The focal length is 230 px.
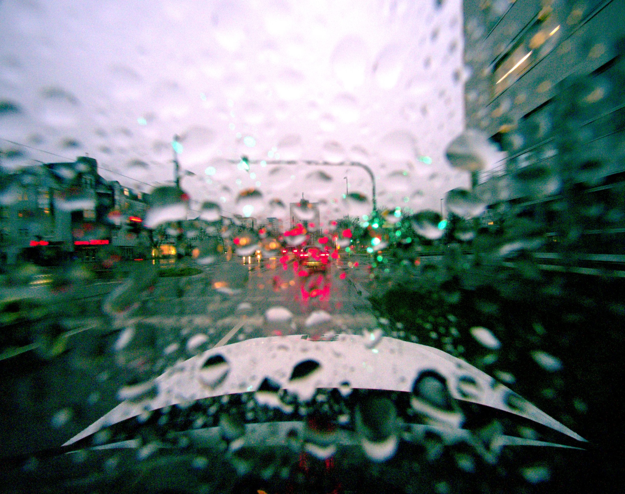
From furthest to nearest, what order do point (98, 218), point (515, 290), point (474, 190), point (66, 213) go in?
point (98, 218)
point (66, 213)
point (474, 190)
point (515, 290)

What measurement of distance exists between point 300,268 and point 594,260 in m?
11.6

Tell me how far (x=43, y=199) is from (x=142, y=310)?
165 ft

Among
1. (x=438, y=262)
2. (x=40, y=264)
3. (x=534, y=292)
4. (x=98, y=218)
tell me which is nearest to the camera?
(x=40, y=264)

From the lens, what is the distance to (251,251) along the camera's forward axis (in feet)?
152

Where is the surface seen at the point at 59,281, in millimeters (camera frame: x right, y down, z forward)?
(-4822, 661, 4377)

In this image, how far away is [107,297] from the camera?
7.44 metres

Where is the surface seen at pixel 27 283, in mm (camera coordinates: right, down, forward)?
(-5065, 650, 4088)

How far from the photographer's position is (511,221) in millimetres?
11578

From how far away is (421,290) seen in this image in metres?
6.68

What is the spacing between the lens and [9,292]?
3807 mm

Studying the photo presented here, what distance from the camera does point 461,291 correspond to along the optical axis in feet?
19.8

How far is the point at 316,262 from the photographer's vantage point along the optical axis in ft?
42.1

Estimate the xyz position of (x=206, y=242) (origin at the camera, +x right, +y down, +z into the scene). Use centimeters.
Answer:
(-3679, -105, 7791)

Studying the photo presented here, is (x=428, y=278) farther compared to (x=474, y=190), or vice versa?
(x=474, y=190)

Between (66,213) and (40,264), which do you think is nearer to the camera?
(40,264)

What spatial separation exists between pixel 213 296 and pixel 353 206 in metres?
6.96

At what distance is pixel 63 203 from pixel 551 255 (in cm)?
6319

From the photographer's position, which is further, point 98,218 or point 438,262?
point 98,218

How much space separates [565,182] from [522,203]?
7.53ft

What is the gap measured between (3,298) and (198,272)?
11300 millimetres

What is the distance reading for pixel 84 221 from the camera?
4299cm

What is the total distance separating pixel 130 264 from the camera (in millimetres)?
17640
